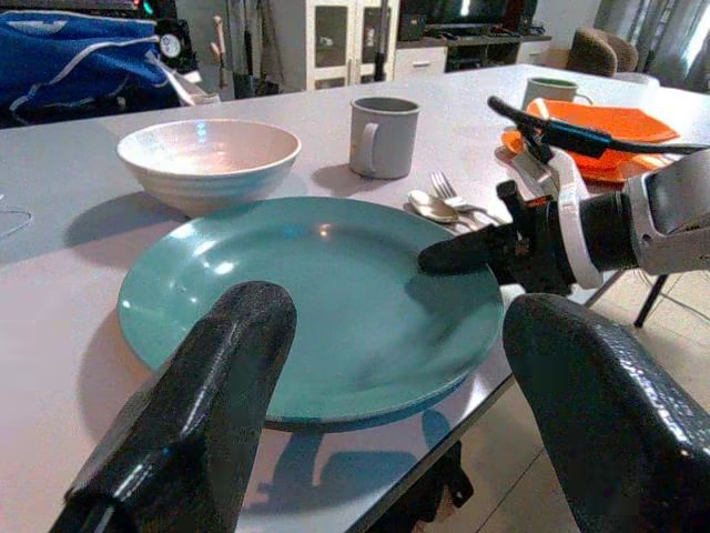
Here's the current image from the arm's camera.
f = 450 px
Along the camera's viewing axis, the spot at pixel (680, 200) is 0.227 meters out.
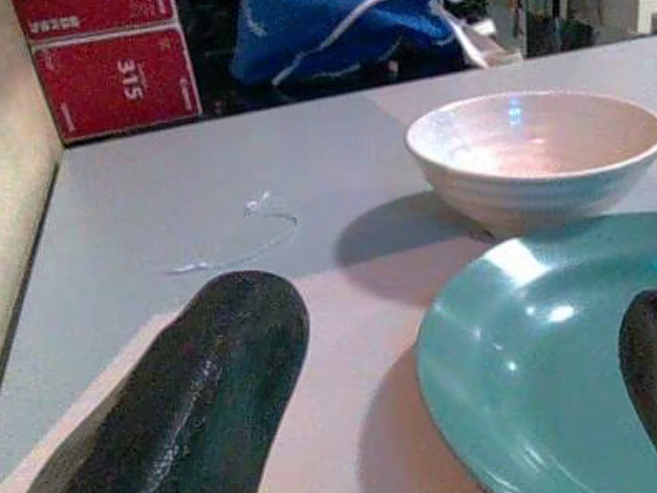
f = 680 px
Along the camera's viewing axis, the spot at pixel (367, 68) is 0.862 meters out.
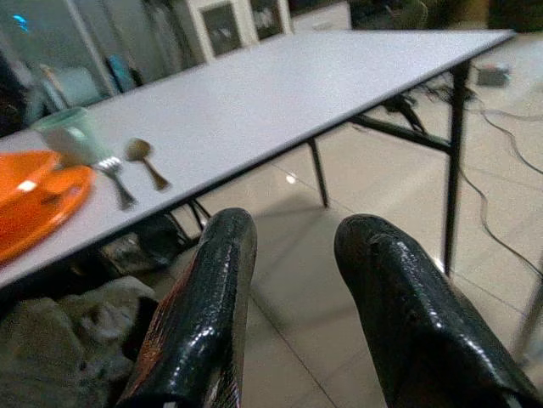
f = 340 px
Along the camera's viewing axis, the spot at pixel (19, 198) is 0.365 meters out.
